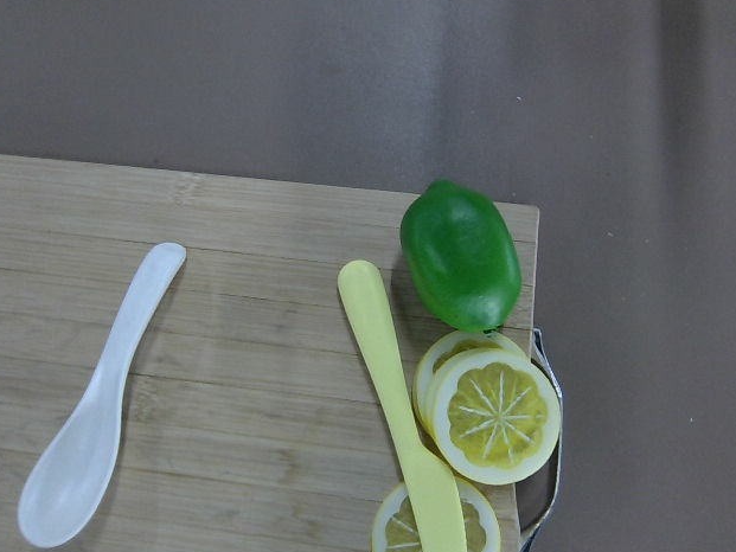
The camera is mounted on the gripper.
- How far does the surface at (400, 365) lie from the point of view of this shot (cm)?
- 26.6 cm
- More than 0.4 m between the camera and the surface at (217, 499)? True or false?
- false
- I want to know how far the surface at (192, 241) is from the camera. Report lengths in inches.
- 11.4 in
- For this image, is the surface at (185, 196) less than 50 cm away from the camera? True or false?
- true
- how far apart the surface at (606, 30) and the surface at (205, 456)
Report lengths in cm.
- 32.5 cm
